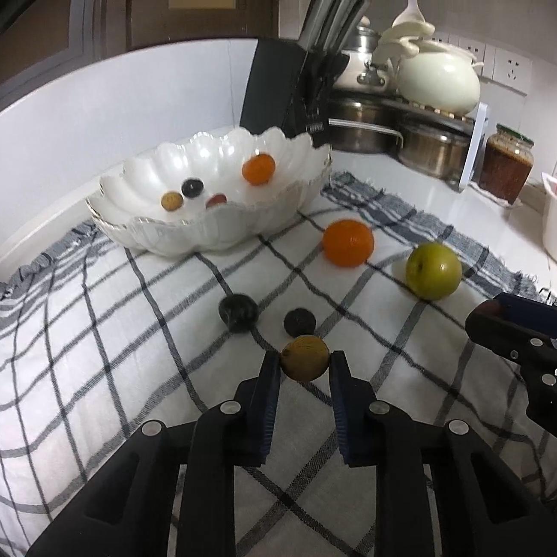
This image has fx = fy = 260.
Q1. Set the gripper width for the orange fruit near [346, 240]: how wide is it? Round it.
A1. 5 cm.

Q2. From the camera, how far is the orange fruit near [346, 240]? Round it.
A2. 22 cm.

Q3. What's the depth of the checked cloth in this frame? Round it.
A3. 17 cm.

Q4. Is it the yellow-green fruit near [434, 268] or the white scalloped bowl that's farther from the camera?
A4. The white scalloped bowl.

